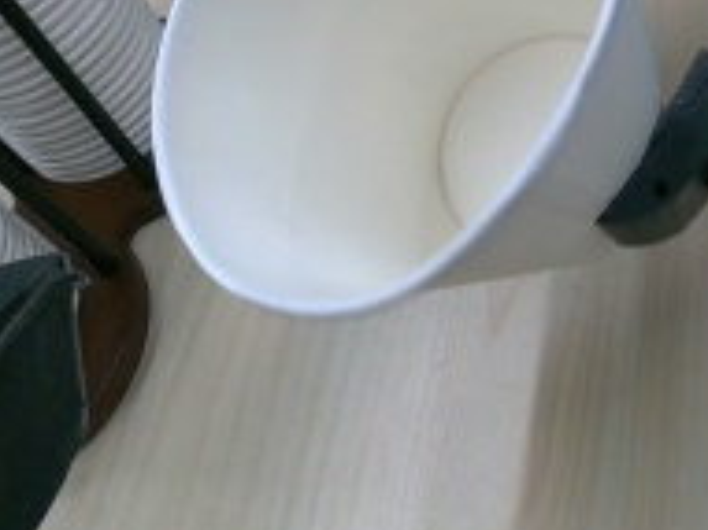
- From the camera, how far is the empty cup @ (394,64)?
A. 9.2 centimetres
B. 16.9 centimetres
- B
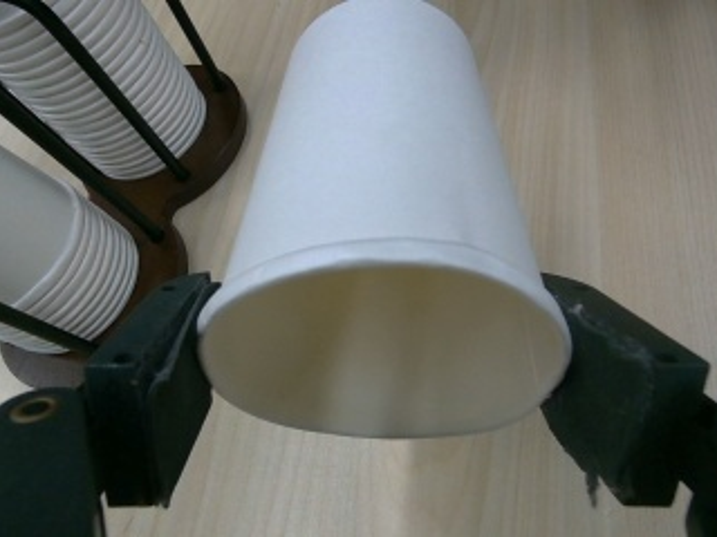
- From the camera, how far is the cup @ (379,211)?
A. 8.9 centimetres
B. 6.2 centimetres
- B
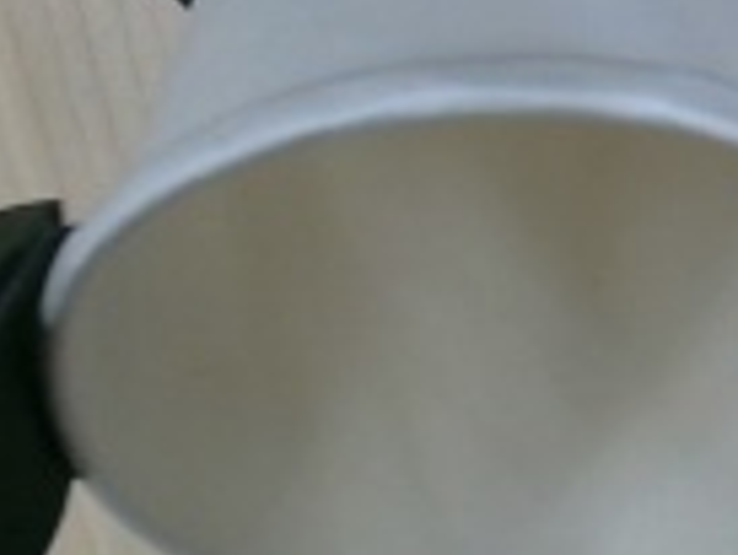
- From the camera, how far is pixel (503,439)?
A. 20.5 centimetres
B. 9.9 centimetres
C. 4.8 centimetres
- B
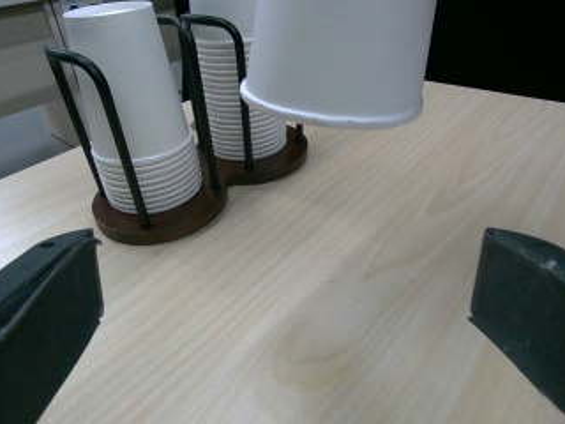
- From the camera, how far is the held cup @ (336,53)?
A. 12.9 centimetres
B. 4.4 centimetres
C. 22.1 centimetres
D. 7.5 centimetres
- A
